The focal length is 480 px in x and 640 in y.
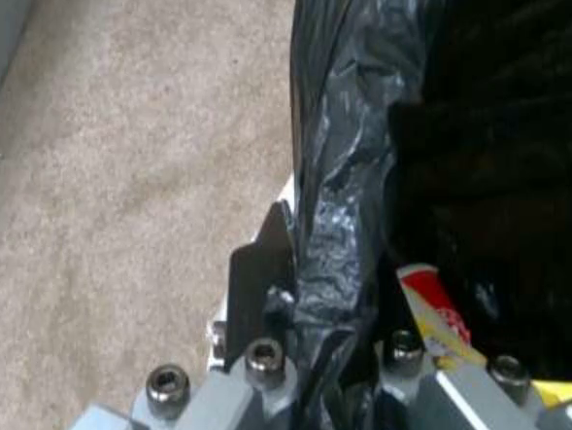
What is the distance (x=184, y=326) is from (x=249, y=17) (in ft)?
1.07

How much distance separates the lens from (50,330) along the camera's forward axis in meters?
0.46

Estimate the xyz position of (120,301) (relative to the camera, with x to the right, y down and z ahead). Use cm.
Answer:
(-16.6, 6.5, 46.4)

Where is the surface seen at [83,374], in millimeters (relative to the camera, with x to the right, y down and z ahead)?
(-193, 114, 435)

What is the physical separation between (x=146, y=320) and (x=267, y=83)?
0.25 m

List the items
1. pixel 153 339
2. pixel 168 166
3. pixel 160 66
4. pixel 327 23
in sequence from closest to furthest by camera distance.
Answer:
pixel 327 23, pixel 153 339, pixel 168 166, pixel 160 66

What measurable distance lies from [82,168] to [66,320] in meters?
0.14

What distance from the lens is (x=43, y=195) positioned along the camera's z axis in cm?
52.4

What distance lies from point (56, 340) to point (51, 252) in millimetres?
80

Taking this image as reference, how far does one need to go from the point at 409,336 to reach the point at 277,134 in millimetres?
434

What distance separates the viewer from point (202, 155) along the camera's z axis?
53.0 centimetres

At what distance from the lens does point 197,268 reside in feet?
1.54

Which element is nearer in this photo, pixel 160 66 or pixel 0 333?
pixel 0 333

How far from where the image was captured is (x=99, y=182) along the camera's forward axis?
0.53 metres

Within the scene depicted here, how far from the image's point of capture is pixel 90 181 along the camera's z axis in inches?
20.76

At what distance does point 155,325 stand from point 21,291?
154 mm

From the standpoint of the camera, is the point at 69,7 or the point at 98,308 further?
the point at 69,7

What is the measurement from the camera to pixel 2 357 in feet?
1.46

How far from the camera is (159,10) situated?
0.65 metres

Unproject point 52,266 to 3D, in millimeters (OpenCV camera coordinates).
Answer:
(-247, 41, 485)

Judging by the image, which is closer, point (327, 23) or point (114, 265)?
point (327, 23)

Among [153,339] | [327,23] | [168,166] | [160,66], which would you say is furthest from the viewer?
[160,66]

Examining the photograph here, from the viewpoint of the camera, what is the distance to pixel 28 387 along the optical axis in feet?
1.41
